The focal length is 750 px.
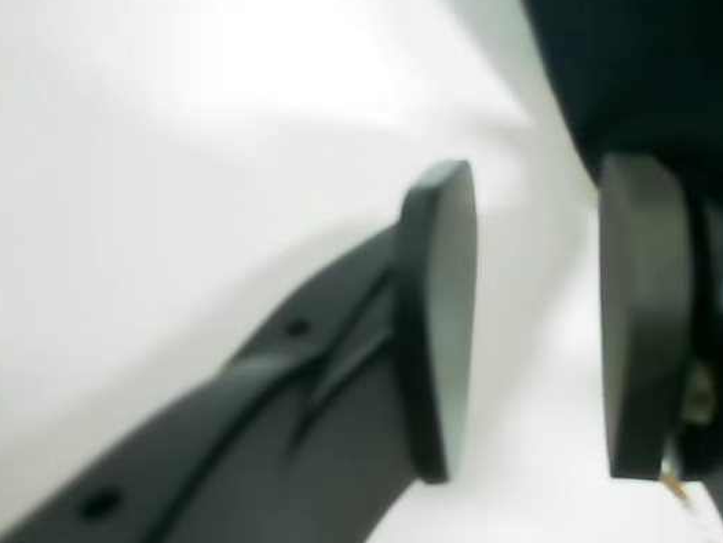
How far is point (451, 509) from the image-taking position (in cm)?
15.2

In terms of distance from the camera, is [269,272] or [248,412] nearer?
[248,412]

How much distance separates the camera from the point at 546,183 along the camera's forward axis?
0.412 ft

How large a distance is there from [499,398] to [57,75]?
106mm

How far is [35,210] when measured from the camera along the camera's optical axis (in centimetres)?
17.5

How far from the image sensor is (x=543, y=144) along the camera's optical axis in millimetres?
124

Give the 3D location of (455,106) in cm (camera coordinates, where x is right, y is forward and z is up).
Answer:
(1.6, 13.0, 2.9)

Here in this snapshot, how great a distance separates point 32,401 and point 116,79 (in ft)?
0.254

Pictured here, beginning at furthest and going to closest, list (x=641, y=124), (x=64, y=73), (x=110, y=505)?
(x=64, y=73), (x=641, y=124), (x=110, y=505)

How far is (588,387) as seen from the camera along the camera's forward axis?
13.2cm

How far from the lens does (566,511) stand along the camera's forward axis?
5.54 inches

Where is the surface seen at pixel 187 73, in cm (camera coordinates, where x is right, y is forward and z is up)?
(-3.1, 15.1, 3.7)

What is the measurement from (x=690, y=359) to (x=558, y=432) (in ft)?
0.194

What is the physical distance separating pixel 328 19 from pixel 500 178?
41mm

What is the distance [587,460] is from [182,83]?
0.340ft

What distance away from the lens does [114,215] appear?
0.167m

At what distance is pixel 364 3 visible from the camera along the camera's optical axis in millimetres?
132

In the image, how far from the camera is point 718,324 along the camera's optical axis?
0.078 meters

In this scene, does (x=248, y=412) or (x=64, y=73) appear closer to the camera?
(x=248, y=412)

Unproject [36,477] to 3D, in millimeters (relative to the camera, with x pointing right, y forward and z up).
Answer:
(-71, 197, -47)

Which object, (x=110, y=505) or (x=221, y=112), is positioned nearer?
(x=110, y=505)

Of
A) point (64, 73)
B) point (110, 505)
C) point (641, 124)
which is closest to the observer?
point (110, 505)
